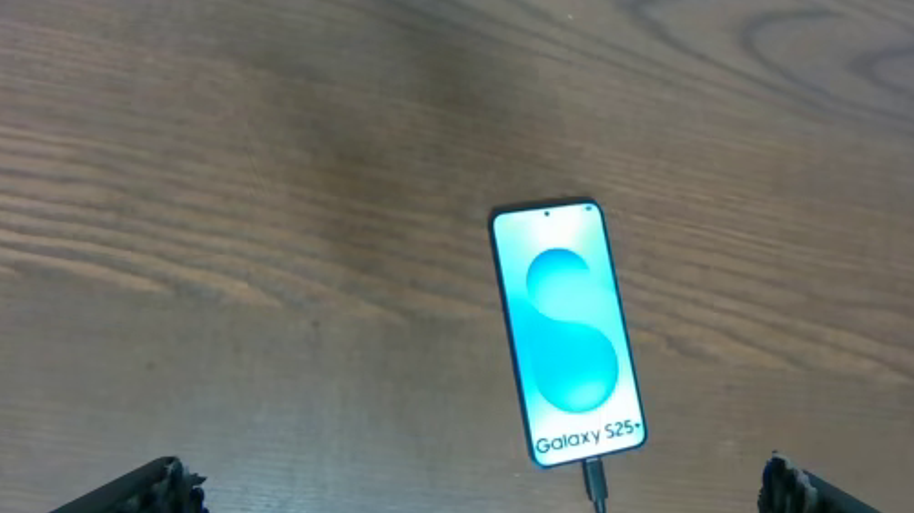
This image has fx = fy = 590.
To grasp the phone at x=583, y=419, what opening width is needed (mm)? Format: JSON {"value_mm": 73}
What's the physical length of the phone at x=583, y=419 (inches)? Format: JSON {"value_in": 6.2}
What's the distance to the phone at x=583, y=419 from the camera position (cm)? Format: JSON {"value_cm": 35.7}
